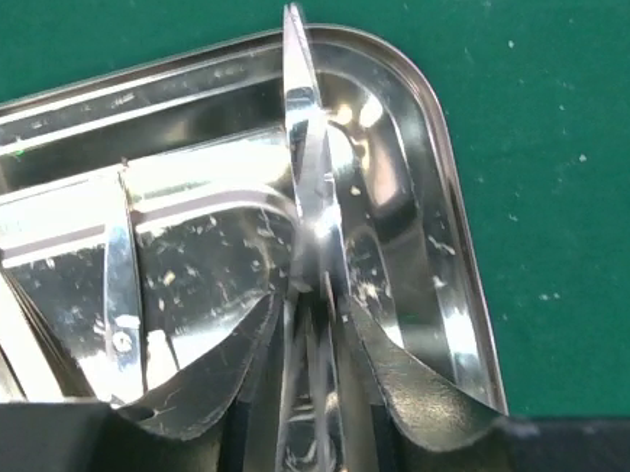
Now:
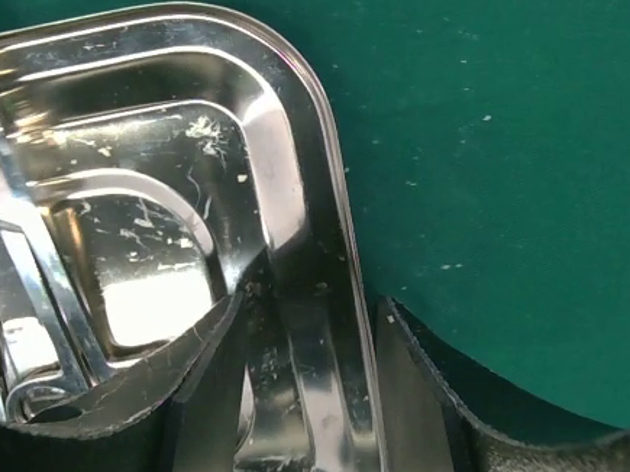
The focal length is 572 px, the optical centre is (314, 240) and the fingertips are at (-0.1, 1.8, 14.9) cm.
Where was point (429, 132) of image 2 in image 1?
[530, 171]
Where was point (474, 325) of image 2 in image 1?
[571, 353]
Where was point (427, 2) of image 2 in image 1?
[529, 56]
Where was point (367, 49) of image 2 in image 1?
[475, 97]
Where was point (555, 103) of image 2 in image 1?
out of view
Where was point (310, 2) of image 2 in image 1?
[426, 56]
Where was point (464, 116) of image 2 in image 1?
[561, 156]
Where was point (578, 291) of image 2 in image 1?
out of view
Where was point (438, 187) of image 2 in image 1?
[537, 221]
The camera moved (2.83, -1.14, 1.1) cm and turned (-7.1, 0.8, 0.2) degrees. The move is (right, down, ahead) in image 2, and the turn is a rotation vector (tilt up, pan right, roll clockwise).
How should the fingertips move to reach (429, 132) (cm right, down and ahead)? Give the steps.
Match in image 1: (530, 171)
Lens distortion: small
Corrected for the turn = (530, 171) rotated by (7.1, -0.8, -0.2) degrees = (525, 97)
Parallax in x = 525 - 429 = 96 px
Pixels from centre = 525 - 314 = 211 px
Depth = (focal length * move right - pixels from centre * move ahead) / parallax = (572 * 2.83 - 211 * 1.1) / 96 = (1618.76 - 232.1) / 96 = 1386.66 / 96 = 14.4 cm
Right of the camera = (x - centre x) * depth / focal length = (429 - 314) * 14.4 / 572 = 2.9 cm
Down from the camera = (y - centre y) * depth / focal length = (132 - 240) * 14.4 / 572 = -2.7 cm
From the fingertips = (right, down, depth) - fingertips = (2.9, -2.7, 14.4) - (-0.1, 1.8, 14.9) = (3.0, -4.5, -0.5) cm
Between the fingers? no
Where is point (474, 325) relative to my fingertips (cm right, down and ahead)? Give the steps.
Match in image 1: (571, 353)
Lens distortion: small
Corrected for the turn = (571, 353) rotated by (7.1, -0.8, -0.2) degrees = (558, 279)
Parallax in x = 558 - 474 = 84 px
Pixels from centre = 558 - 314 = 244 px
Depth = (focal length * move right - pixels from centre * move ahead) / parallax = (572 * 2.83 - 244 * 1.1) / 84 = (1618.76 - 268.4) / 84 = 1350.36 / 84 = 16.1 cm
Right of the camera = (x - centre x) * depth / focal length = (474 - 314) * 16.1 / 572 = 4.5 cm
Down from the camera = (y - centre y) * depth / focal length = (325 - 240) * 16.1 / 572 = 2.4 cm
From the fingertips = (right, down, depth) - fingertips = (4.5, 2.4, 16.1) - (-0.1, 1.8, 14.9) = (4.6, 0.6, 1.2) cm
Between the fingers? maybe
